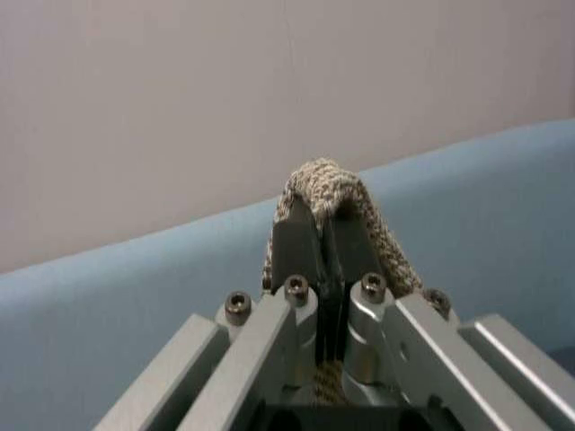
If you measured from the camera, how much farther would point (130, 271) be than the knit fabric at pixel (337, 193)? [mm] Just the number. Answer: 432
Looking at this photo, what's the depth of point (125, 77)? [mm] Just the number. Answer: 618
How far into the scene is point (227, 108), counting from the camera? [mm] Just the number. Answer: 654
What's the straight distance from the knit fabric at pixel (337, 193) over to point (227, 108)? [mm] Just the number. Answer: 576
